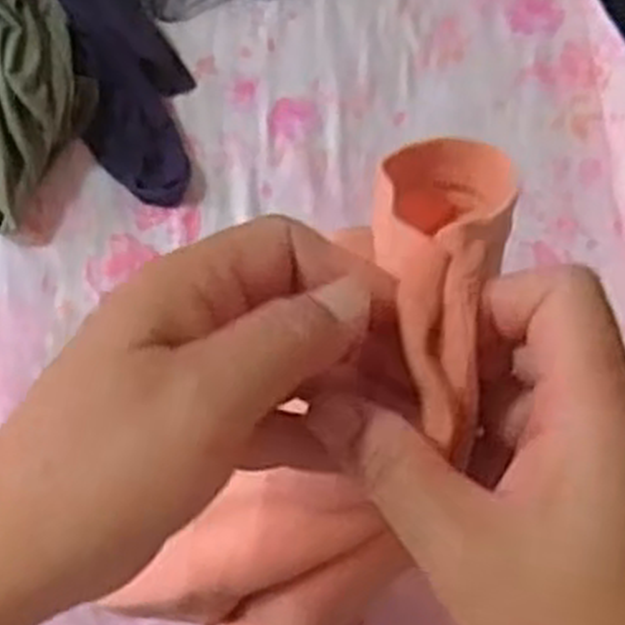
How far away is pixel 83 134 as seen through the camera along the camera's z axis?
865 mm

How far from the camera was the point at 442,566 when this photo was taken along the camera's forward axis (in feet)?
0.790

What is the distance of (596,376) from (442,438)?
0.043m

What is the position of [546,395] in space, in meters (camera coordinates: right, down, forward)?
(0.056, 0.021, 0.250)

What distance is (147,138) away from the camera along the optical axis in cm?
86.8

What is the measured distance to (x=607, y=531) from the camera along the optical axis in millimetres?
233

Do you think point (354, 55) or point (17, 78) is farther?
point (354, 55)

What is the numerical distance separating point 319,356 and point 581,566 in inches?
3.02

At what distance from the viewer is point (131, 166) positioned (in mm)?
872

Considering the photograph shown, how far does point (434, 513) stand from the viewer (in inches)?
9.61

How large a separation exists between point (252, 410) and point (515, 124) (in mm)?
798

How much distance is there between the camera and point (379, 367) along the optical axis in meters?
0.277

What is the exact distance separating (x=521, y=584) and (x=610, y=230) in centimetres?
77.2

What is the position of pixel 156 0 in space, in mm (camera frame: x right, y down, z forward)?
(-148, -291, 929)

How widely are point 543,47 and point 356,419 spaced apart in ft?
2.705

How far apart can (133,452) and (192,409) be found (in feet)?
0.054

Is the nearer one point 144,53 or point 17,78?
point 17,78

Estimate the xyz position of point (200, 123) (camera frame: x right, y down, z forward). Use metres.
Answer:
(-0.105, -0.174, 0.914)

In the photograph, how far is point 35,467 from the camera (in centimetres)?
21.6

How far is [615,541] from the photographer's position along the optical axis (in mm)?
232
